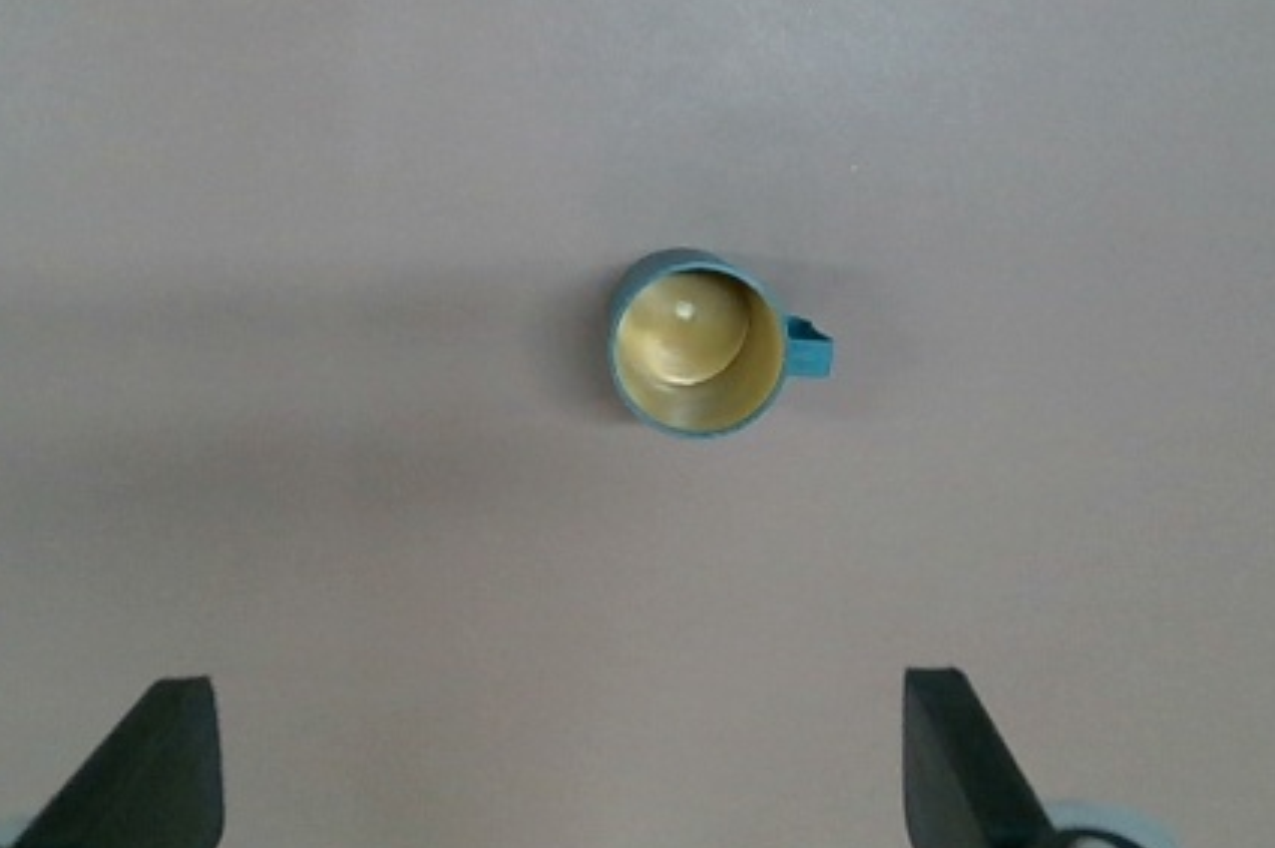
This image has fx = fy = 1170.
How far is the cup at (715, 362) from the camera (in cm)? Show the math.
Actual size ~ 9.7 cm
Endpoints: (619, 285), (769, 406)
Size in pixels = sqrt((769 - 619)**2 + (406 - 285)**2) = 193 px
Depth = focal length * actual size / size in pixels = 1170 * 9.7 / 193 = 58.8 cm
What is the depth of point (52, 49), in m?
0.594
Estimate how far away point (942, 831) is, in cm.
13.3
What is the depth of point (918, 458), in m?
0.634
